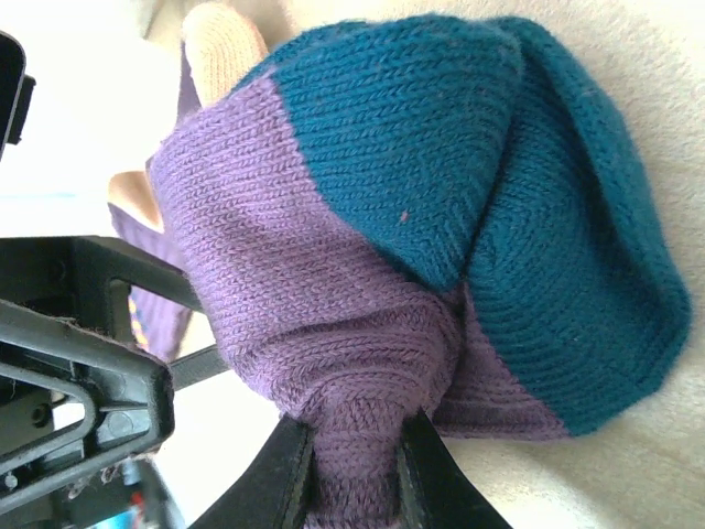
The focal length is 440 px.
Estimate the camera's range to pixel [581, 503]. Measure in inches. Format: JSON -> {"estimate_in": 3.2}
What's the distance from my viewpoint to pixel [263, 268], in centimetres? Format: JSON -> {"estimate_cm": 7.4}
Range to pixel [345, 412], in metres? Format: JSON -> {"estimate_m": 0.068}
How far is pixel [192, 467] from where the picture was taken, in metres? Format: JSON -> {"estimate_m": 0.305}
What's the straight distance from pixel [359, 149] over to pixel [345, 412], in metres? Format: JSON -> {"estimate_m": 0.040}
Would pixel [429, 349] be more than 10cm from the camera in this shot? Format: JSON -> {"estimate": false}
